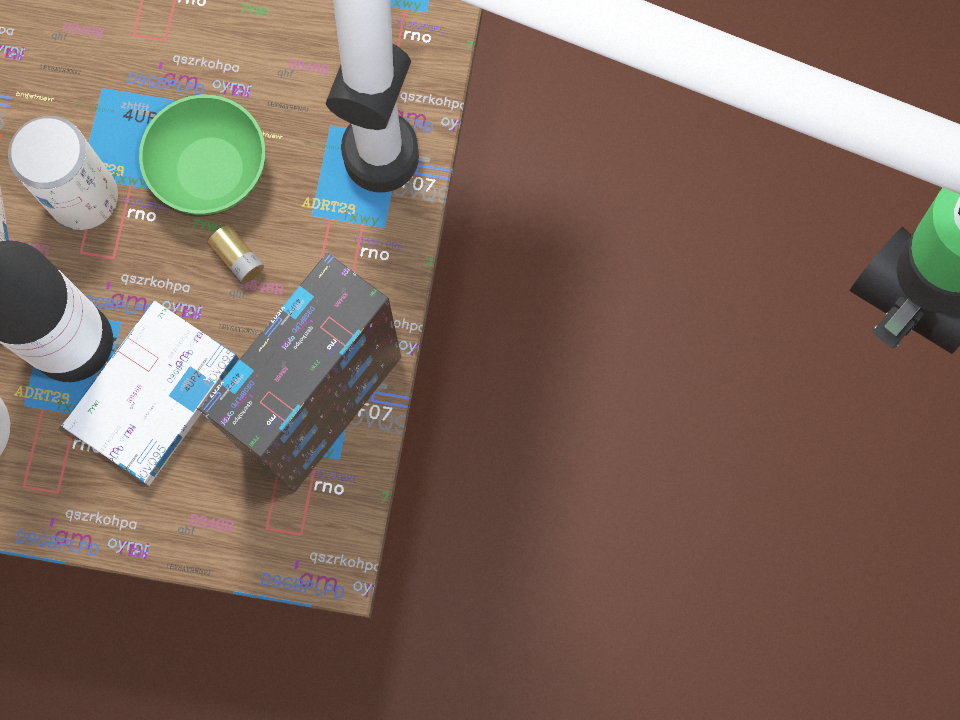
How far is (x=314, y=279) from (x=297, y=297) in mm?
19

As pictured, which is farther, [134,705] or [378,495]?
[134,705]

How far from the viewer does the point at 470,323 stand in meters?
2.00

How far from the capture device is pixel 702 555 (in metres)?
1.93

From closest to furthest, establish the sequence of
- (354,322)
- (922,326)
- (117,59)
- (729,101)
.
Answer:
1. (729,101)
2. (354,322)
3. (922,326)
4. (117,59)

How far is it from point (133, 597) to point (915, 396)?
111.7 cm

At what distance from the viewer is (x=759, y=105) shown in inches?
35.79

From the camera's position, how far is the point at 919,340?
2.00 meters

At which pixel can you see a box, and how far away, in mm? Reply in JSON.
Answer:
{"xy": [307, 373], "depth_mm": 1065}

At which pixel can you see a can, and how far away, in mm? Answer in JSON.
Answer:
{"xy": [63, 172], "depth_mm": 1192}

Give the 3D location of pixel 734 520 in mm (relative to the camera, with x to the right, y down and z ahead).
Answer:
(350, 221, 1938)

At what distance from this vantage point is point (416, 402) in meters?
1.97

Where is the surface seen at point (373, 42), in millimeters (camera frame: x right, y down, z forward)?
(-78, -234, 1036)

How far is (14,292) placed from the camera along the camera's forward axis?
3.500 ft

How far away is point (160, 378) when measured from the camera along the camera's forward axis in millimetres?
1255

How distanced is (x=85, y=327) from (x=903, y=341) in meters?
1.23

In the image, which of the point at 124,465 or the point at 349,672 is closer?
the point at 124,465

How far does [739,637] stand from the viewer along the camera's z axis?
1.90m

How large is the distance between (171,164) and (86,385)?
22.0 cm
